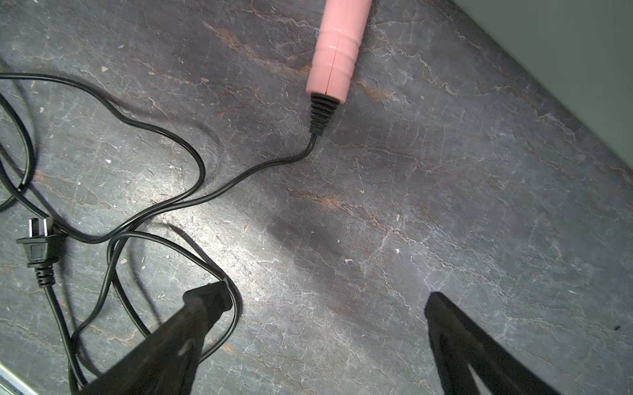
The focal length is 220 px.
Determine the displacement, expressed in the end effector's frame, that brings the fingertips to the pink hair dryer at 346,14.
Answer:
right 2.3 centimeters, up 12.3 centimeters, forward 13.4 centimeters
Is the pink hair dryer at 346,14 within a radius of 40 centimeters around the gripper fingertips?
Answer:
yes
